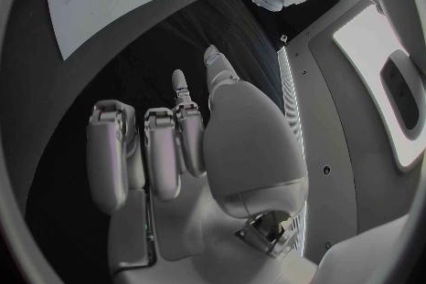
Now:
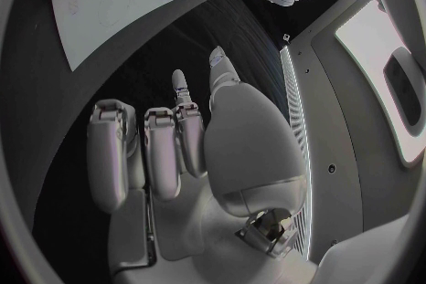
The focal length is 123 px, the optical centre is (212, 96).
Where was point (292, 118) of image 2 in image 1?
[287, 119]
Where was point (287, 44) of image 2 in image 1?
[285, 45]
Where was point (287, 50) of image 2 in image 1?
[284, 51]
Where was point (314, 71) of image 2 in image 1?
[311, 73]
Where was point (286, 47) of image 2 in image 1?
[284, 47]
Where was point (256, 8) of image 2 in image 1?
[254, 8]
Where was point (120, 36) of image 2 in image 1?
[112, 28]
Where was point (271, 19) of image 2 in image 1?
[270, 20]
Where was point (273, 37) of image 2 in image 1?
[271, 38]
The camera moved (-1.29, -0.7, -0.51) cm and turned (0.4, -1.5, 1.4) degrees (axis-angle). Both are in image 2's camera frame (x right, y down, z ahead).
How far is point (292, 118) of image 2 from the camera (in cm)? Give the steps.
In image 1: (287, 119)
Lens distortion: too large to triangulate
Depth by eye ≈ 156.6 cm
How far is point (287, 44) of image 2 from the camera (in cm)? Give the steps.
In image 1: (285, 45)
Lens distortion: too large to triangulate
Depth by eye ≈ 263.8 cm
